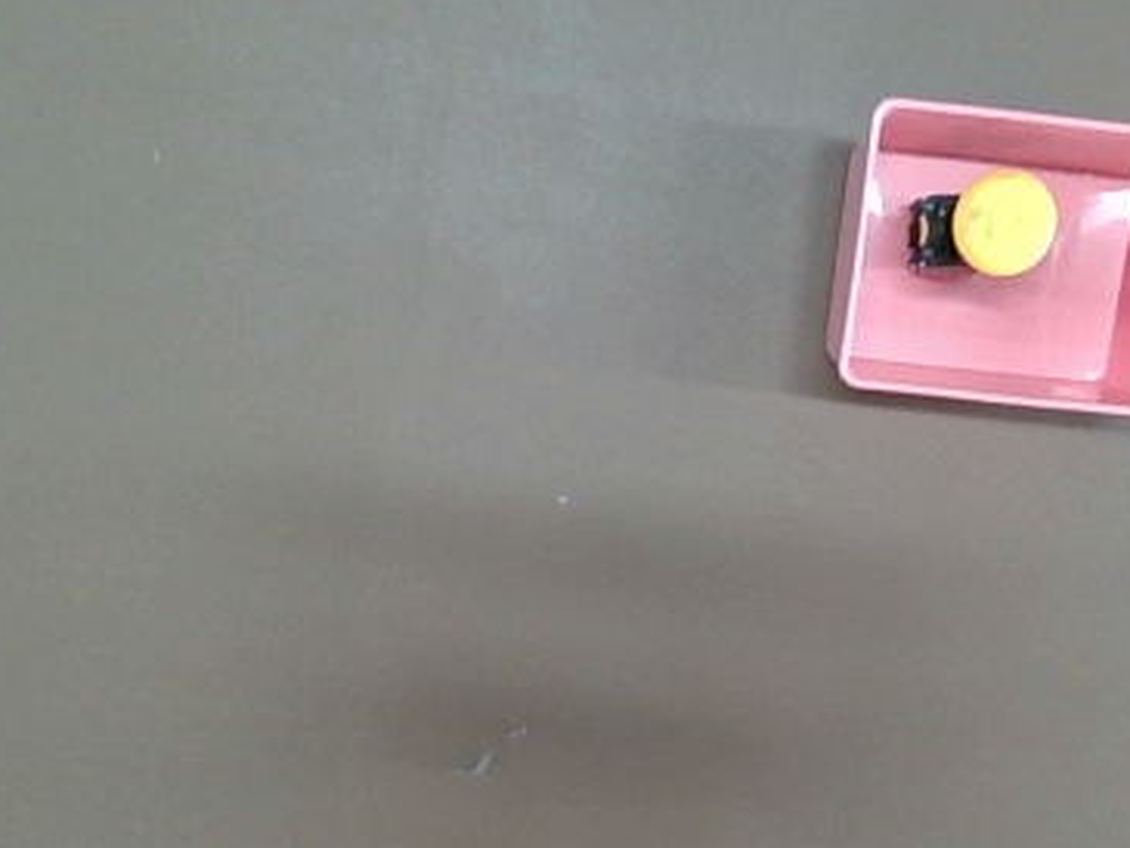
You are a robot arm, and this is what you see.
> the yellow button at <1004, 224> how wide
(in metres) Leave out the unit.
0.039
